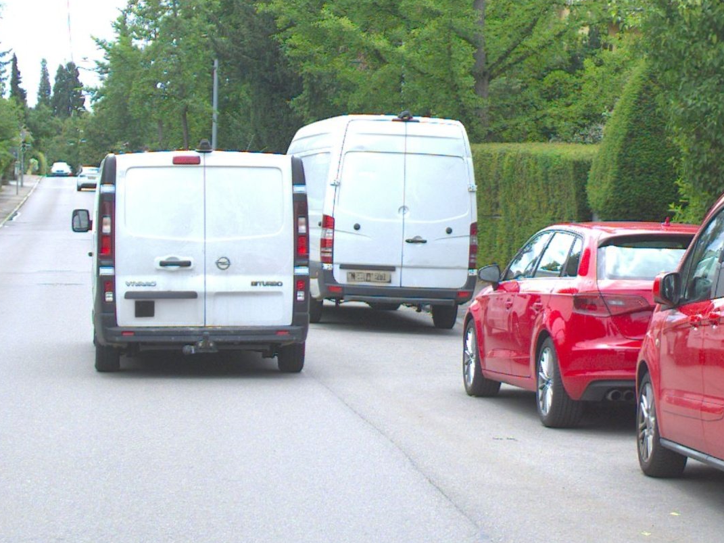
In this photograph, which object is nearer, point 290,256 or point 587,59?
point 290,256

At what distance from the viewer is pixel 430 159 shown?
27980 millimetres

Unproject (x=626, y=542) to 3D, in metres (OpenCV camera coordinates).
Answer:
(1.19, 1.21, 10.44)

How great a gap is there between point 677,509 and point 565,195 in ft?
75.9

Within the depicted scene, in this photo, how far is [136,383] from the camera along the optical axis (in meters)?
18.7

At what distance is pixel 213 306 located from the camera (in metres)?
19.0

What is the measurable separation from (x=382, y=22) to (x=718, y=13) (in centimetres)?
2116

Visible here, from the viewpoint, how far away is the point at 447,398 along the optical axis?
17.9 meters

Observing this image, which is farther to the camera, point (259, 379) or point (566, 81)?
point (566, 81)

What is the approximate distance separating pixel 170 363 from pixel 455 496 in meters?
9.46

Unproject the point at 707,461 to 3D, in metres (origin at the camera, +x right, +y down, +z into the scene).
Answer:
(1.81, 0.99, 12.17)

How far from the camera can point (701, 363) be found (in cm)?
1181

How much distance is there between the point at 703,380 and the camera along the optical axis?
11.8m

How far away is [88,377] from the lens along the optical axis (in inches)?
760

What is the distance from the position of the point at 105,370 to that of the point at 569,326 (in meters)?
5.72

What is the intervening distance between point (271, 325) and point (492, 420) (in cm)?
352

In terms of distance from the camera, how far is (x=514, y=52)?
4675 cm

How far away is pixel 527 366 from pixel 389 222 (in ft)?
36.7

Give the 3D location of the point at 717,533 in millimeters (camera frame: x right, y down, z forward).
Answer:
(1622, 1188, 10578)

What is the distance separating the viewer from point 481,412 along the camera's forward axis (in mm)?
16867

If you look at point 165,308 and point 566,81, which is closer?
point 165,308
